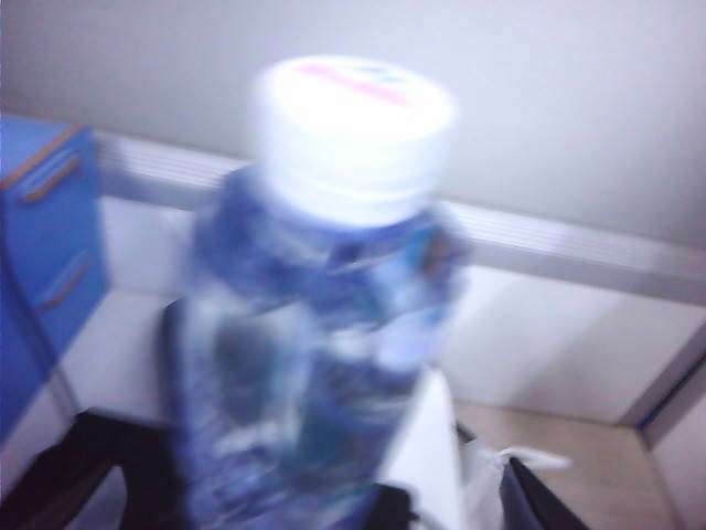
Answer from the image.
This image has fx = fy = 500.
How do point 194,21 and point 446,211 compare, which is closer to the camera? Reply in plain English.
Point 194,21 is the nearer one.
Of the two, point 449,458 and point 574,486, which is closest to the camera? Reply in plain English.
That would be point 449,458.
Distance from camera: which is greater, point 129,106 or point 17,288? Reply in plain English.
I think point 129,106.
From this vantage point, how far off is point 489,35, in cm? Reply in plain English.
About 25.6cm from the camera.
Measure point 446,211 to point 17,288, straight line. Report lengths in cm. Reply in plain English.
Just about 22.9cm.
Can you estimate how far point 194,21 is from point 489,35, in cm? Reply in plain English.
Close to 15.0cm.
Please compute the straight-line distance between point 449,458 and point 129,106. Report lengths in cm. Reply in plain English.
Close to 26.4cm.
